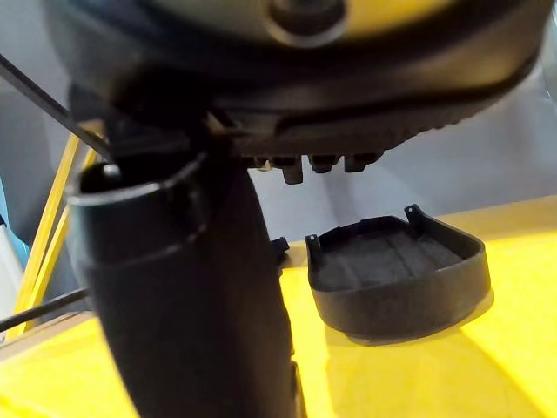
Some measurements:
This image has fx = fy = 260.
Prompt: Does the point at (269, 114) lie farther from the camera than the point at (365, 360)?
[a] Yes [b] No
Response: [b] No

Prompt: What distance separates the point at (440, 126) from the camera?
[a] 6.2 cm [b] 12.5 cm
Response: [a] 6.2 cm

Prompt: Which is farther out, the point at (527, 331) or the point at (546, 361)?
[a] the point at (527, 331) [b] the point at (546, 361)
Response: [a] the point at (527, 331)

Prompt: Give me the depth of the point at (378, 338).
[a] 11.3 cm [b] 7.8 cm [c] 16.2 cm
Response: [c] 16.2 cm

